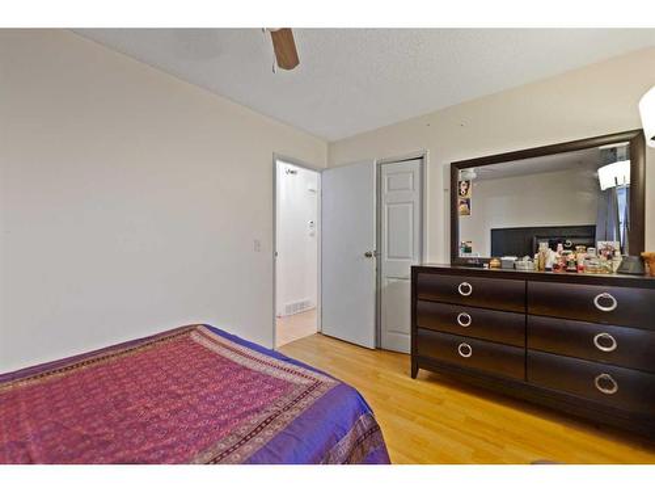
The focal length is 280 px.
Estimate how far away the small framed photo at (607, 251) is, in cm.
182.9
